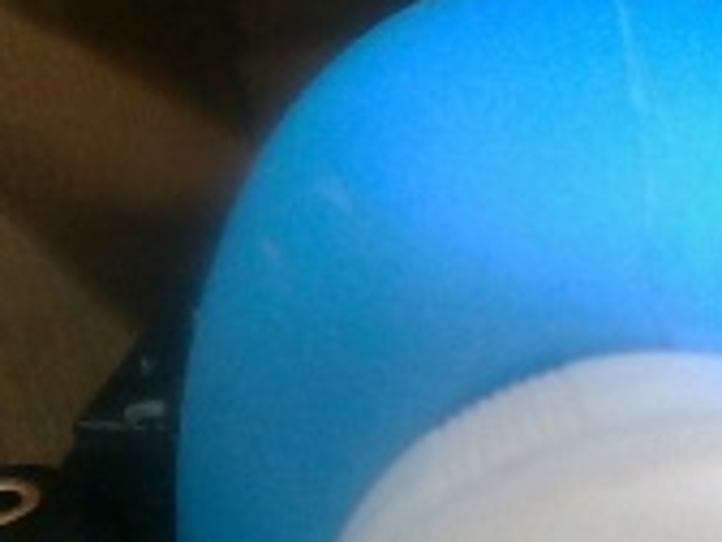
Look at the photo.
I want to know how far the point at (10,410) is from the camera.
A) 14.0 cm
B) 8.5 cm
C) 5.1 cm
B) 8.5 cm
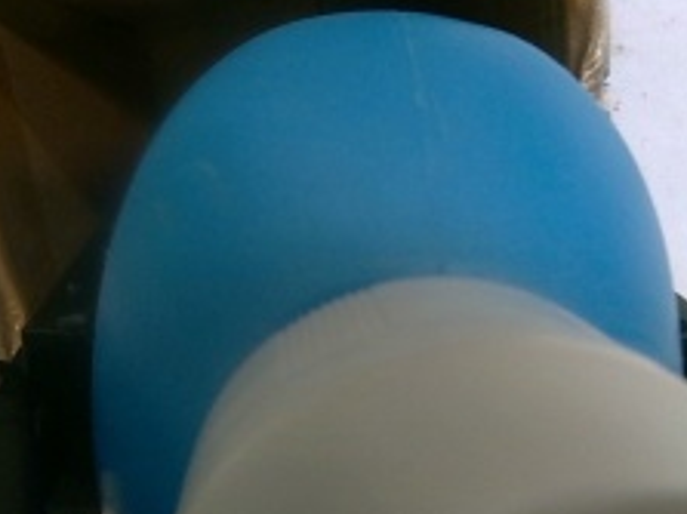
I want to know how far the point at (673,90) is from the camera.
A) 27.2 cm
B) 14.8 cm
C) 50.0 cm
A) 27.2 cm
